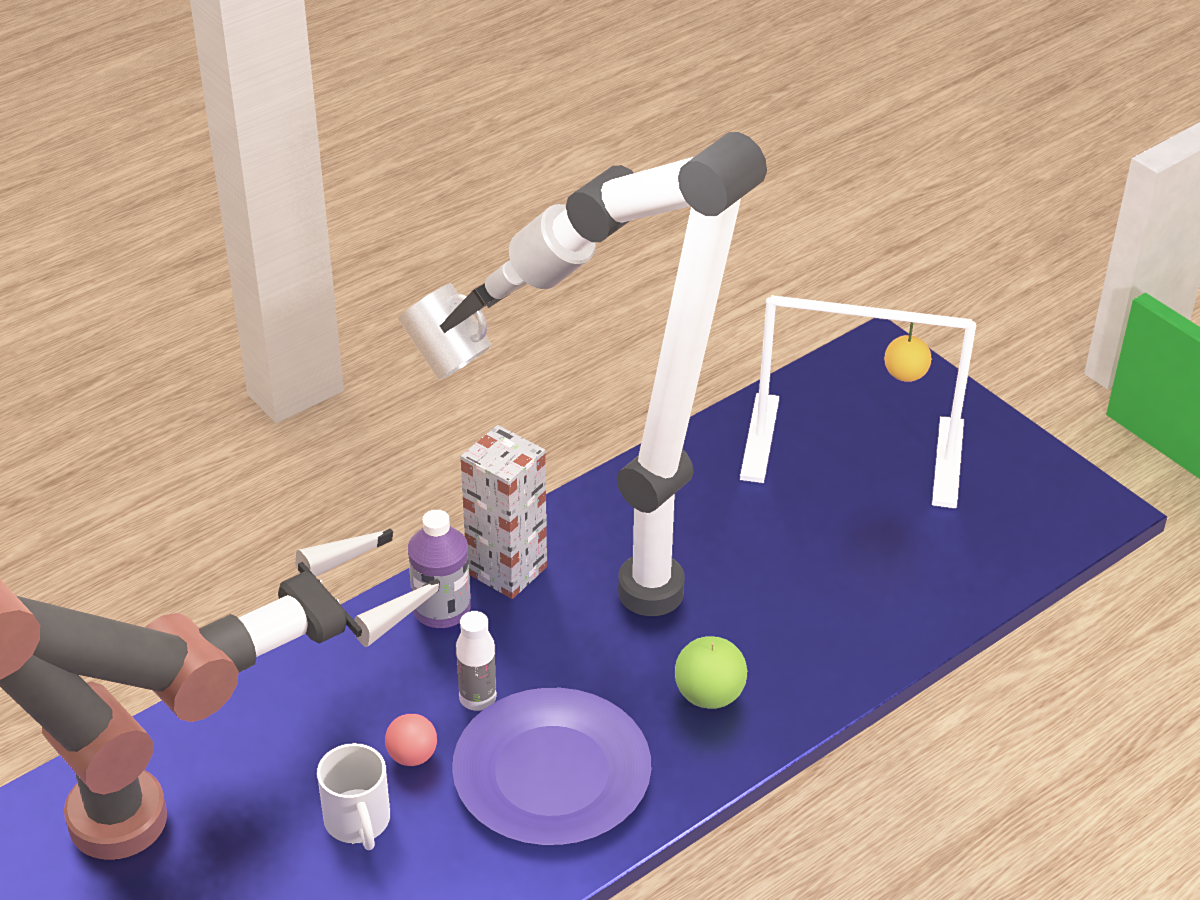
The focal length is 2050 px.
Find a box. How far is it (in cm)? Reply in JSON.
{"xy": [505, 510], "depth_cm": 234.6}
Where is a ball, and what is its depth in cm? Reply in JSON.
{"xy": [411, 739], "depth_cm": 221.9}
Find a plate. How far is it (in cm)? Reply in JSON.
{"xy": [551, 766], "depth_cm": 225.2}
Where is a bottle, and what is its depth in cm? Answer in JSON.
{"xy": [476, 662], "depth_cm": 226.0}
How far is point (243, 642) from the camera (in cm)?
215.8
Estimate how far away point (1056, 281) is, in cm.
402.6
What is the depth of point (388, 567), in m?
3.439
